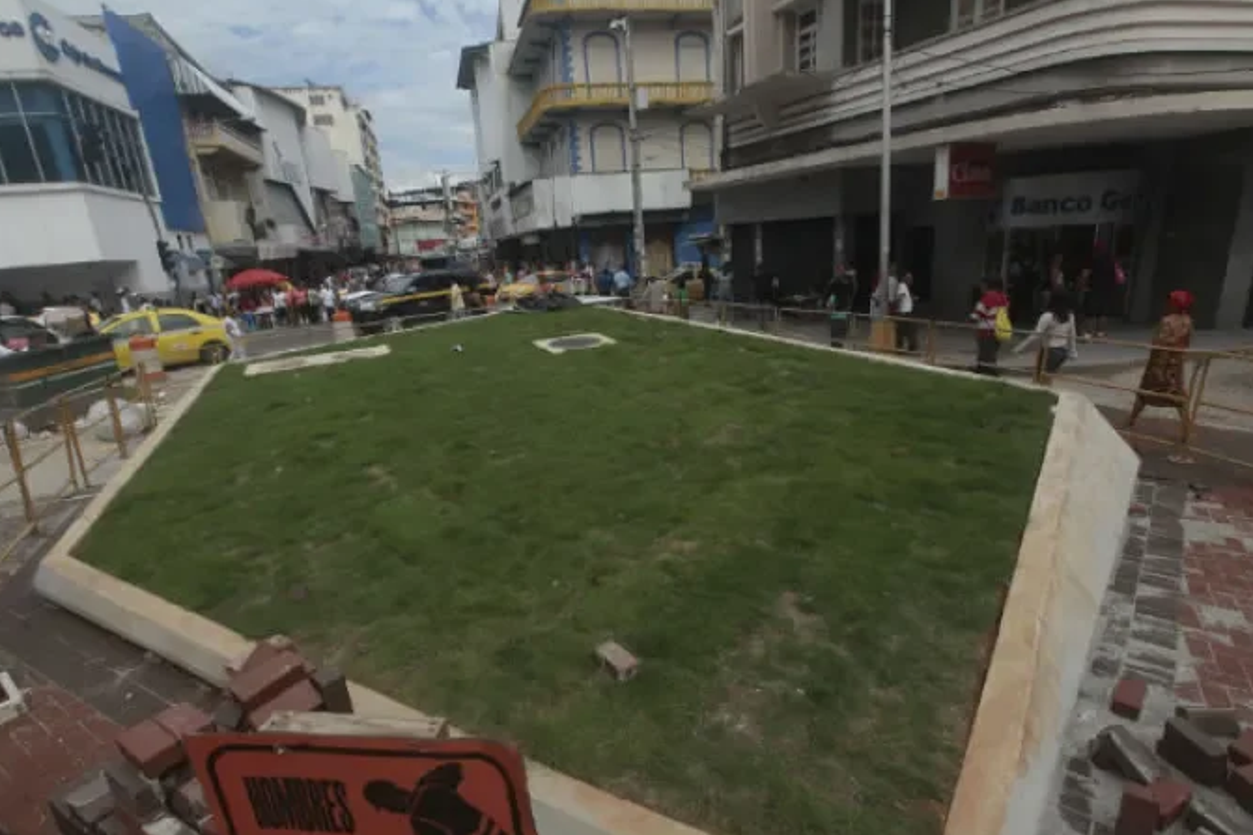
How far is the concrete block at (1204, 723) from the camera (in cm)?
437.5
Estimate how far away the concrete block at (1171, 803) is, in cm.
380.7
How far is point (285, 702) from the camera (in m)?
3.773
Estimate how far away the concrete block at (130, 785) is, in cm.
345.5
